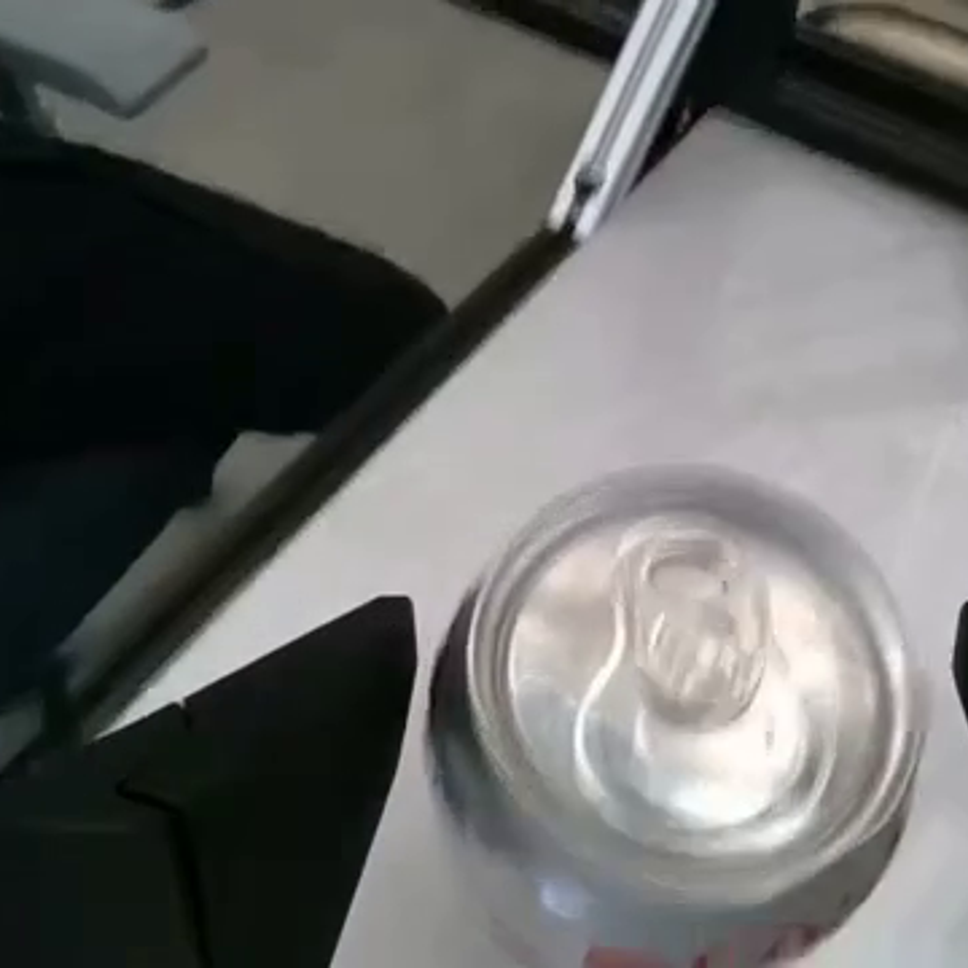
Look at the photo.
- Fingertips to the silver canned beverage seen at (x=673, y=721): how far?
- 1.5 cm
